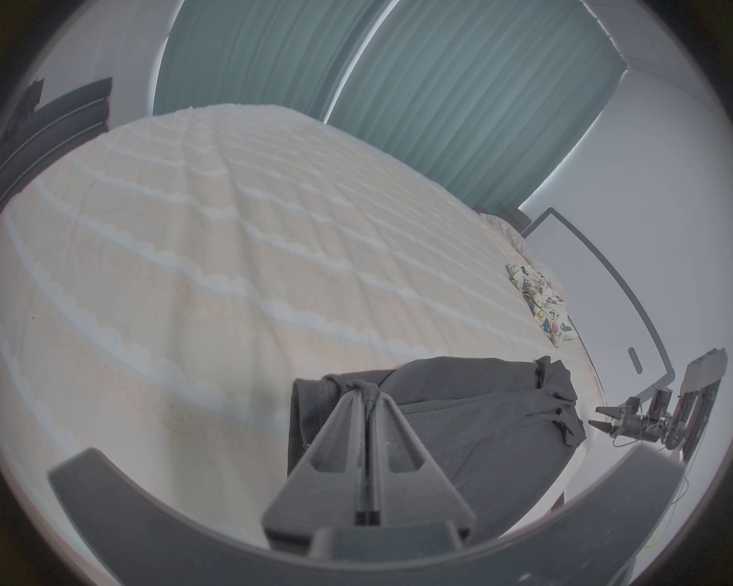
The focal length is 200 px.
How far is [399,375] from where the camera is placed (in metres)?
0.145

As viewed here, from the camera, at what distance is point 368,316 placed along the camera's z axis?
188 mm

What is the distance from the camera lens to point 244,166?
249mm

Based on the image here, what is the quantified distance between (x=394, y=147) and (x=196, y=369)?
1624mm

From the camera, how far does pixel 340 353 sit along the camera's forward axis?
0.494 feet

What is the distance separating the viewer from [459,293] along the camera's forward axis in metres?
0.317

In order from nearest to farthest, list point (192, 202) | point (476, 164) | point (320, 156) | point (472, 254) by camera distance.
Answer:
point (192, 202), point (320, 156), point (472, 254), point (476, 164)

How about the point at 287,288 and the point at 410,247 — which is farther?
the point at 410,247

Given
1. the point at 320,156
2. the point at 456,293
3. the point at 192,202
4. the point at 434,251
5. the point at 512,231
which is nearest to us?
the point at 192,202

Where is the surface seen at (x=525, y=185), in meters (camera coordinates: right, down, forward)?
(1.485, -1.001, 1.386)

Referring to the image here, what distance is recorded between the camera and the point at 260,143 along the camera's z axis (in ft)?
1.094

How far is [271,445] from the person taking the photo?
0.091 metres

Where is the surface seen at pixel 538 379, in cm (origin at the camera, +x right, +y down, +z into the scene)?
(29.8, 14.8, 25.5)

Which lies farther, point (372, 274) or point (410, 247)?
point (410, 247)

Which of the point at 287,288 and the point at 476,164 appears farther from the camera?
the point at 476,164

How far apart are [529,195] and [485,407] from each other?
2181mm

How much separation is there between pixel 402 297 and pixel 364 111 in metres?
1.480

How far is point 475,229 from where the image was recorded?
0.788 metres

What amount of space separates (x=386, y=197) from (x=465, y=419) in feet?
1.465

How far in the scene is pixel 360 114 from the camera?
106.2 centimetres

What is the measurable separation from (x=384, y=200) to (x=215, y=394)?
0.436 metres

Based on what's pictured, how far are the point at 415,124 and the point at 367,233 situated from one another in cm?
141.1

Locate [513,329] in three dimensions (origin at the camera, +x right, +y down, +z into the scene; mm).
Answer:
(314, 77, 356)
